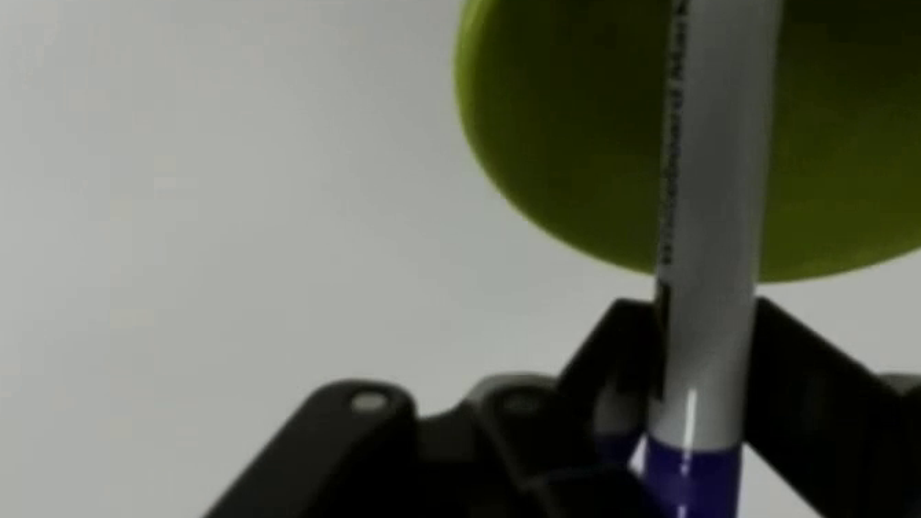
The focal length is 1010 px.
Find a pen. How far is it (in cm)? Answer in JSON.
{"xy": [720, 138], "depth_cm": 14.2}
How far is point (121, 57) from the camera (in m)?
0.273
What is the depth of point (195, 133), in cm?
29.6
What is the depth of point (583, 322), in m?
0.357
